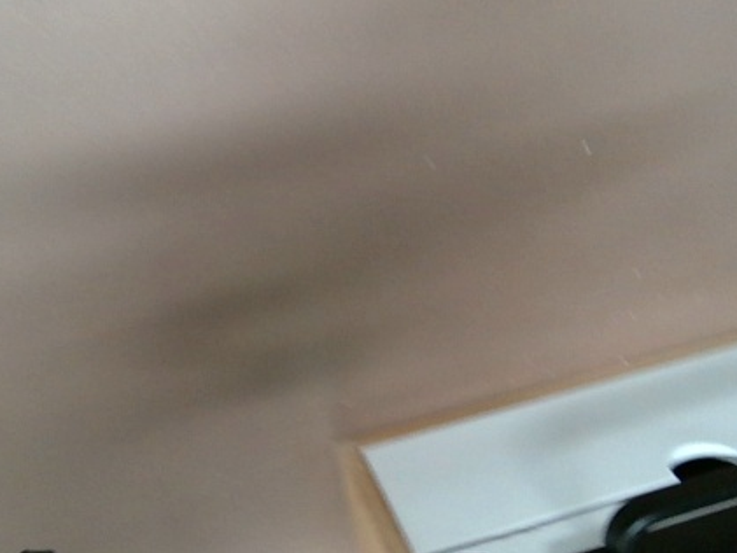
### How far is the spot at pixel (95, 462) from where the picture was taken? (Unit: centimetres) Just the number.
38.1

### Which is closer: the white panel at (559, 471), the spot at pixel (667, 525)?
spot at pixel (667, 525)

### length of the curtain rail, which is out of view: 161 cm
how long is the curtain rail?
161 cm

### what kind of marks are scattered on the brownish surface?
a few small, pale streaks

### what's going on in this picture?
it's a blurry, tilted view of a plain brownish-pink surface with soft shadows, plus a white panel with light wood edging and a black object in the lower right corner.

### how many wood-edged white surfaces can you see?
there's just one.

